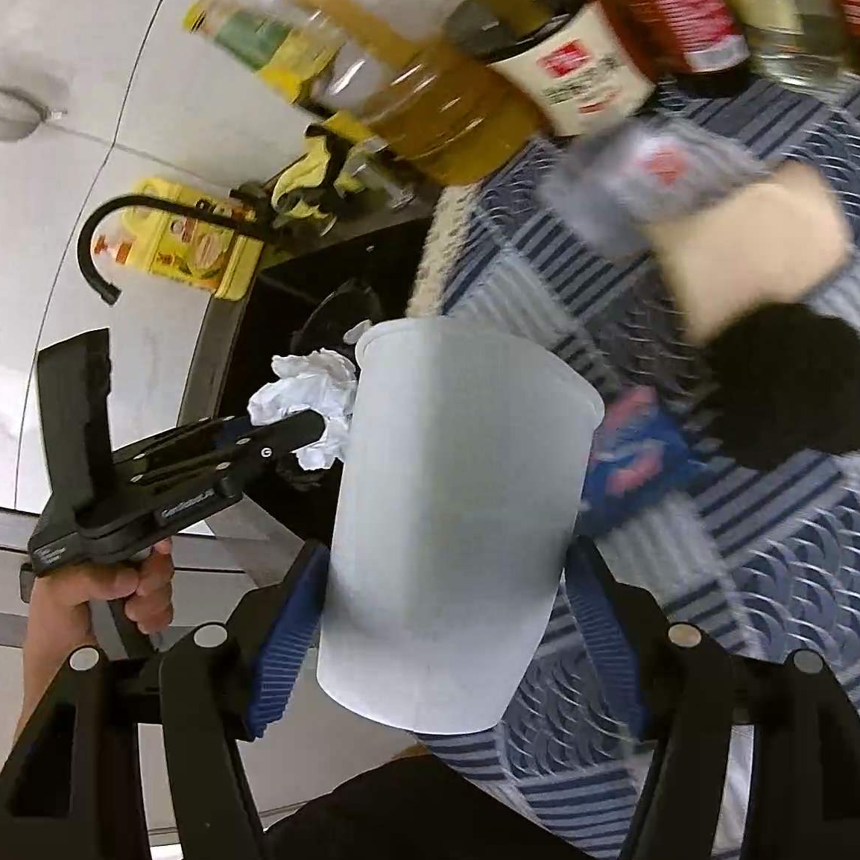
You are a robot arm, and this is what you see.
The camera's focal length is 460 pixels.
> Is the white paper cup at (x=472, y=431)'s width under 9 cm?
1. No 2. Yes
2
